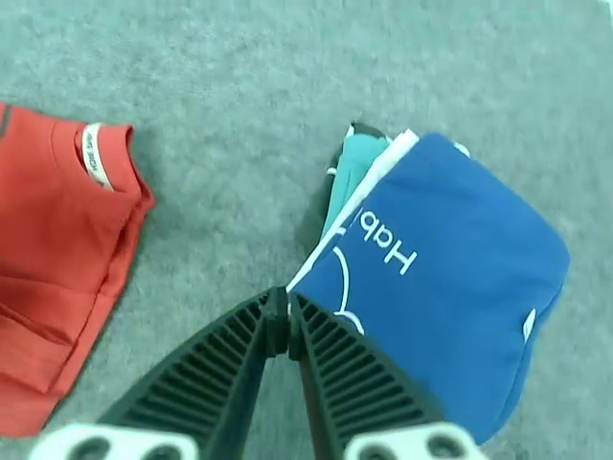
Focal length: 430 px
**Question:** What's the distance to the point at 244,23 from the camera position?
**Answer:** 15.1 in.

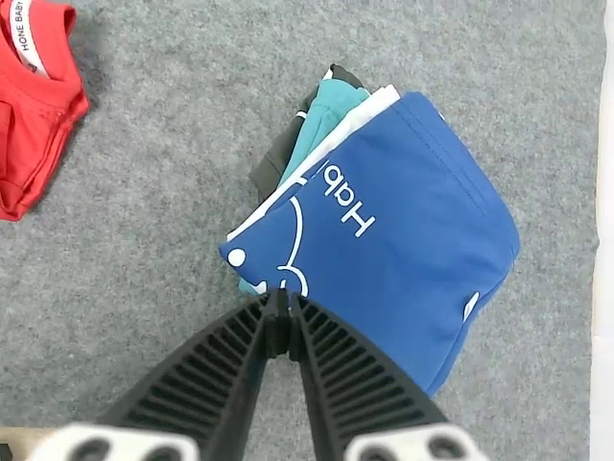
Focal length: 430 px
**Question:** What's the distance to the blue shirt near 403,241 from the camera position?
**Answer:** 11.3 in.

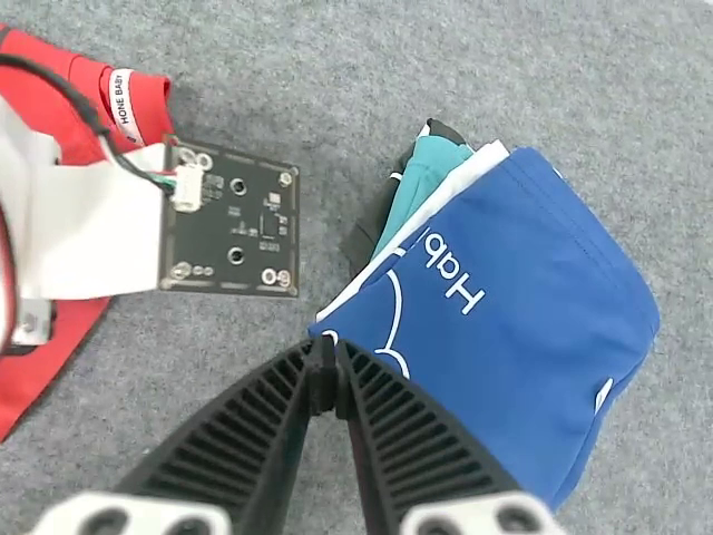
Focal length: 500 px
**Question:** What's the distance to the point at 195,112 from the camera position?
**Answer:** 12.3 in.

